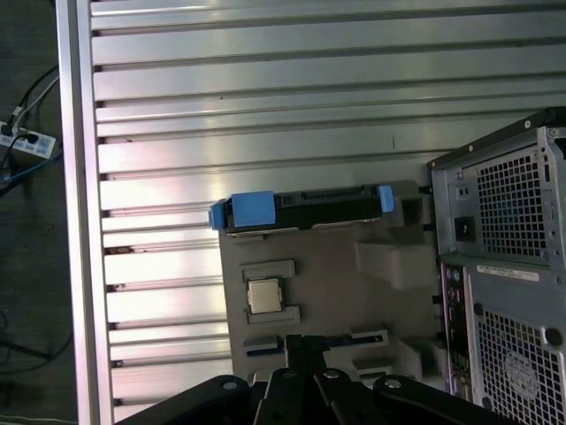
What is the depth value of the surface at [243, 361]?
362 mm
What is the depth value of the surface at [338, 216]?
225 mm
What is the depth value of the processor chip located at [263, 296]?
354 mm
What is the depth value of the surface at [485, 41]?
395 mm
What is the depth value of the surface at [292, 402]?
95 mm
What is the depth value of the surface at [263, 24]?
389 mm
